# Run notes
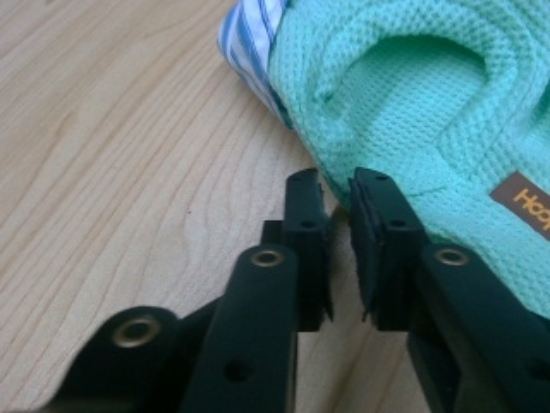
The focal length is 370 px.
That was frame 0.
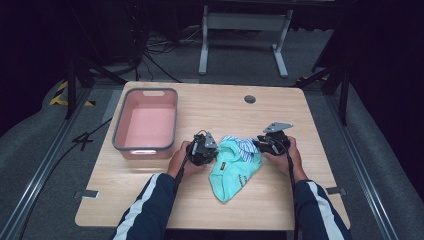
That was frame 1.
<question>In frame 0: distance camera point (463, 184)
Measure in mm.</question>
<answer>93</answer>
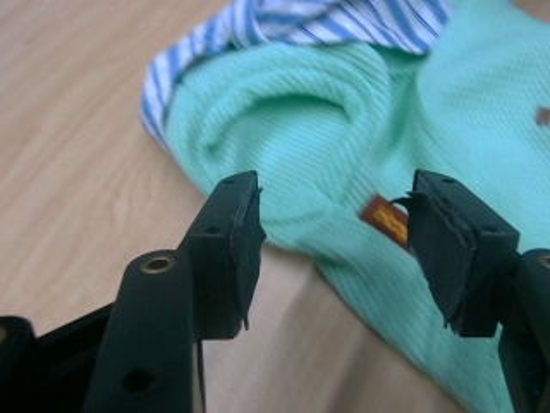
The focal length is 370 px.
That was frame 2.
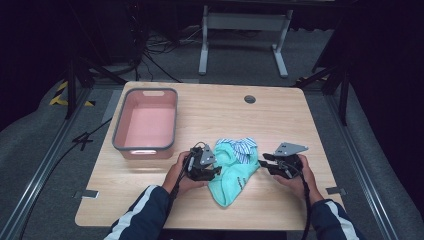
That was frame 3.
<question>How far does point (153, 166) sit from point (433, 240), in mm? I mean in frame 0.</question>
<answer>96</answer>
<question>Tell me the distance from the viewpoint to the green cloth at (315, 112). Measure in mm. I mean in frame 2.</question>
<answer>144</answer>
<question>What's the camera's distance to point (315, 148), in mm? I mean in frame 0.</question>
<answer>90</answer>
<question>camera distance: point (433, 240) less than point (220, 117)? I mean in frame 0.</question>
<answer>yes</answer>
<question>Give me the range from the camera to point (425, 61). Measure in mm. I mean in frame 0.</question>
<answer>106</answer>
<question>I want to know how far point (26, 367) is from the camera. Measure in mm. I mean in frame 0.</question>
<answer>115</answer>
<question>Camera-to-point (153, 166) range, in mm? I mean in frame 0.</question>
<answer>135</answer>
